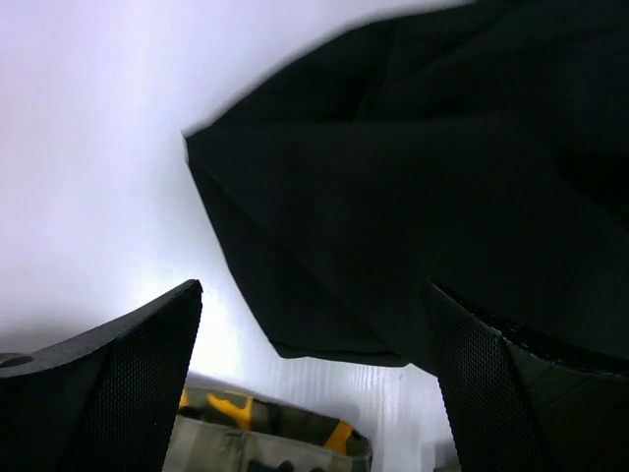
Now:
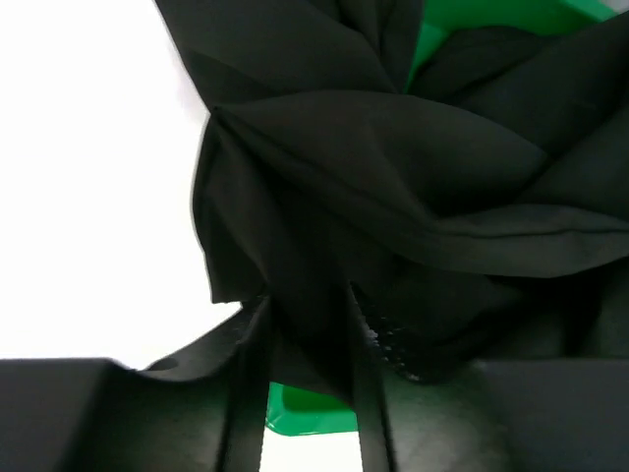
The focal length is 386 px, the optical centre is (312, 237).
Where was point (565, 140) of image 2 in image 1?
out of view
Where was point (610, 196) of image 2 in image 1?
out of view
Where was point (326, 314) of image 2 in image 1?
moved
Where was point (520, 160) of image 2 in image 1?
out of view
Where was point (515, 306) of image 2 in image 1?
out of view
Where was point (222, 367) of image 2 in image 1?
on the gripper
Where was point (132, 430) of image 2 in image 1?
on the gripper
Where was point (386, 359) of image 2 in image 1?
on the gripper
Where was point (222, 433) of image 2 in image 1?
on the gripper
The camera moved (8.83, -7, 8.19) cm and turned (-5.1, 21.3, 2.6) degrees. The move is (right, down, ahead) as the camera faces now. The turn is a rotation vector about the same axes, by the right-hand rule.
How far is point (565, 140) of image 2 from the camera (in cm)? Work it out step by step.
Match in image 1: out of view, so can't triangulate
Depth by eye ≈ 17.4 cm
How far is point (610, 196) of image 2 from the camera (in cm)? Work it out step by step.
Match in image 1: out of view, so can't triangulate
Depth by eye ≈ 14.8 cm
